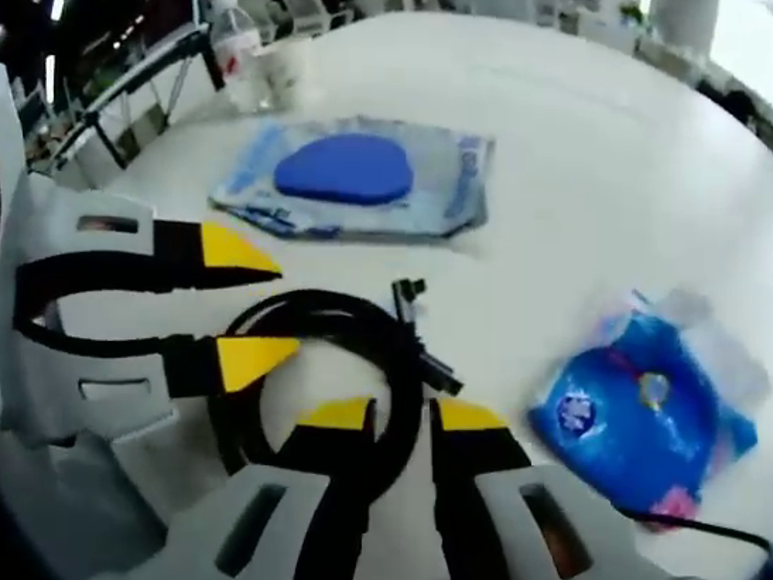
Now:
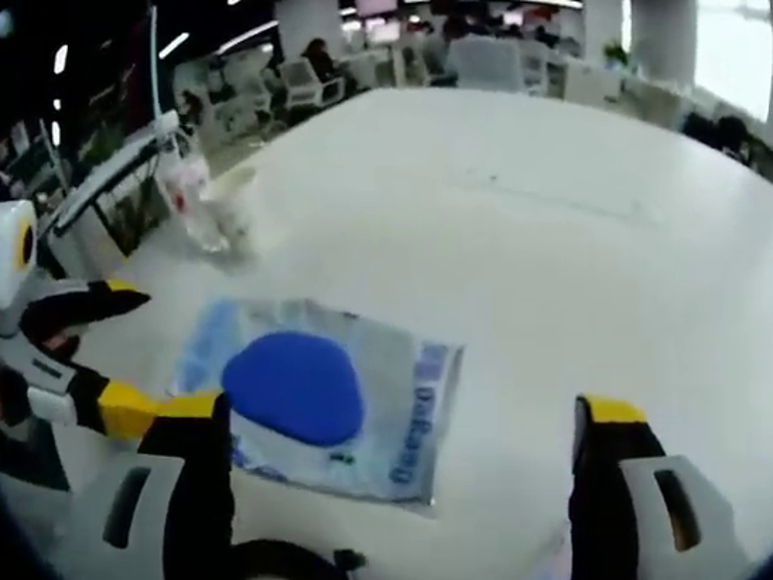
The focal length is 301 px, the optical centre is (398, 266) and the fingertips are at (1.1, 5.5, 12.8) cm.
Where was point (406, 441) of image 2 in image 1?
[456, 188]
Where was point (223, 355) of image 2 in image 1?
[274, 160]
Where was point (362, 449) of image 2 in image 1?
[415, 199]
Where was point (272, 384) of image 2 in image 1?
[326, 166]
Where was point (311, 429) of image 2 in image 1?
[367, 189]
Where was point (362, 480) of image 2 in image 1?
[417, 220]
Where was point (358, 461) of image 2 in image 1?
[412, 207]
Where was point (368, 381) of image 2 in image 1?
[416, 158]
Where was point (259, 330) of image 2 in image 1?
[309, 139]
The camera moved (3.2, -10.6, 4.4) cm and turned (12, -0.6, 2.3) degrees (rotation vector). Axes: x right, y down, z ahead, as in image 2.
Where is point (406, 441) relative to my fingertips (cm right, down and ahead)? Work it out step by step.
In image 1: (456, 188)
Lens distortion: too large to triangulate
Depth ≈ 14.3 cm
Right of the camera ≈ 0.5 cm
Down from the camera ≈ 9.5 cm
From the fingertips = (right, down, depth) − fingertips = (0.5, 9.5, 14.3) − (1.1, 5.5, 12.8) = (-0.6, 4.0, 1.5) cm
Would closing now pinch that exact spot? no
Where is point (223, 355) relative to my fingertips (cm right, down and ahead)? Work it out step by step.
In image 1: (274, 160)
Lens distortion: too large to triangulate
Depth ≈ 20.3 cm
Right of the camera ≈ -13.9 cm
Down from the camera ≈ 7.1 cm
From the fingertips = (right, down, depth) − fingertips = (-13.9, 7.1, 20.3) − (1.1, 5.5, 12.8) = (-15.0, 1.6, 7.5) cm
Would closing now pinch that exact spot? no
